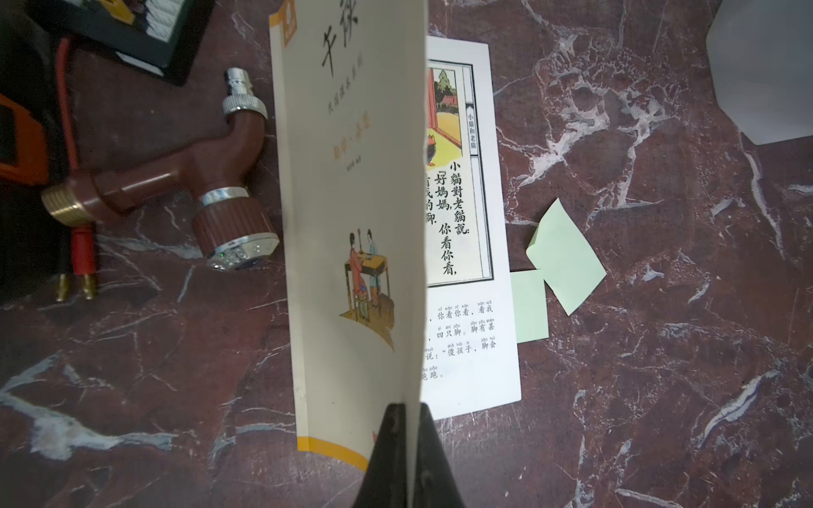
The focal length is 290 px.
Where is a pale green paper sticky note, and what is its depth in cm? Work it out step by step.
Location: (560, 252)
Edges: (539, 222), (588, 294)
Apparent size = sqrt((588 - 539)^2 + (294 - 222)^2) = 87 px
True size ≈ 7.2 cm
Distance from the camera = focal length * true size / apparent size = 290 * 7.2 / 87 = 24.0 cm
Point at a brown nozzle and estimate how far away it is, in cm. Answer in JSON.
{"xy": [204, 168], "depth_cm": 15.2}
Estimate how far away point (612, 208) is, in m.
0.251
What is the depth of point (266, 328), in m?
0.180
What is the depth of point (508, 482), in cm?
21.4
